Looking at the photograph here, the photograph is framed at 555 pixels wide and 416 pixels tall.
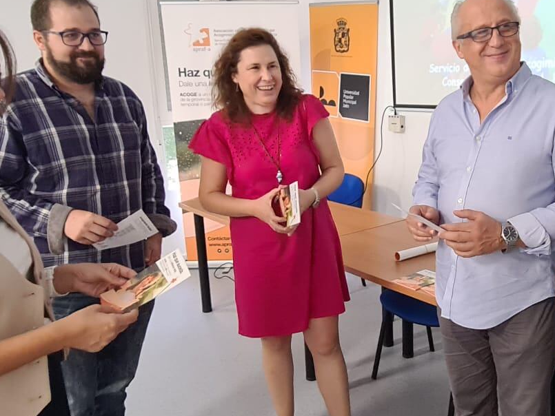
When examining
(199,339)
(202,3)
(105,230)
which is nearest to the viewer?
(105,230)

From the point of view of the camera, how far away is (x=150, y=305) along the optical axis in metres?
2.29

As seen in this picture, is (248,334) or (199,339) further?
(199,339)

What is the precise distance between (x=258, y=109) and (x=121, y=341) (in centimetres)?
94

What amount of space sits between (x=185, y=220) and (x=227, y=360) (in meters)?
1.82

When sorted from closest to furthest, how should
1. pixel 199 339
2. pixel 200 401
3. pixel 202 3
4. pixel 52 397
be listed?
pixel 52 397, pixel 200 401, pixel 199 339, pixel 202 3

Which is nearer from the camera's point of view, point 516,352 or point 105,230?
point 516,352

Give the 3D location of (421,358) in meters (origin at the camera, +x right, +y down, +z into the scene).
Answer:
(0.84, 0.87, 3.12)

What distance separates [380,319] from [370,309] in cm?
18

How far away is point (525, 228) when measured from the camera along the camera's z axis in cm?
134

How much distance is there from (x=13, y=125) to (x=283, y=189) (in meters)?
0.82

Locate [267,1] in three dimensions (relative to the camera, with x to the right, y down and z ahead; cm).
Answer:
(-4, -176, 478)

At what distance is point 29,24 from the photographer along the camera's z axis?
455cm

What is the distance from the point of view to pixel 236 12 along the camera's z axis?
463 cm

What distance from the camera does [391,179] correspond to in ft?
15.8

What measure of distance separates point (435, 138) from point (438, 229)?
1.13ft

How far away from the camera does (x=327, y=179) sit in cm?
209

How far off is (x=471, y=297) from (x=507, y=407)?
0.35 metres

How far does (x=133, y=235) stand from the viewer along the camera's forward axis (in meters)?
1.99

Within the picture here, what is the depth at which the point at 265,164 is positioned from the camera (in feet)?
6.75

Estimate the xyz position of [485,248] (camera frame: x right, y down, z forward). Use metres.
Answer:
(0.55, 0.11, 1.37)

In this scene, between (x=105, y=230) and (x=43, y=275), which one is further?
(x=105, y=230)

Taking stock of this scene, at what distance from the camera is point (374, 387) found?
2895mm
